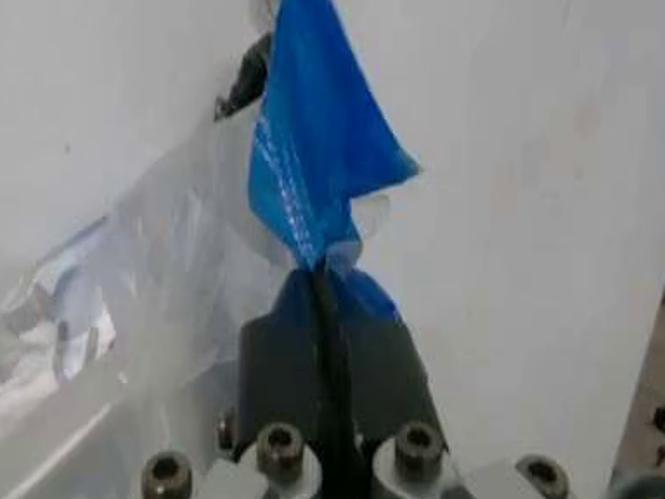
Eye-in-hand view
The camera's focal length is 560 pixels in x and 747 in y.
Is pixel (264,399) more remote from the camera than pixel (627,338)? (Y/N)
N

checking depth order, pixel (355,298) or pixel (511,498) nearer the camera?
pixel (511,498)

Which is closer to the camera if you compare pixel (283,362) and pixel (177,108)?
pixel (283,362)

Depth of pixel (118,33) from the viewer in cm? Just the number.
33.4

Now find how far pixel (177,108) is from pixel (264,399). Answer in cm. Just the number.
28.8

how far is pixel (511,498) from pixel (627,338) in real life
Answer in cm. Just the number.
65.8

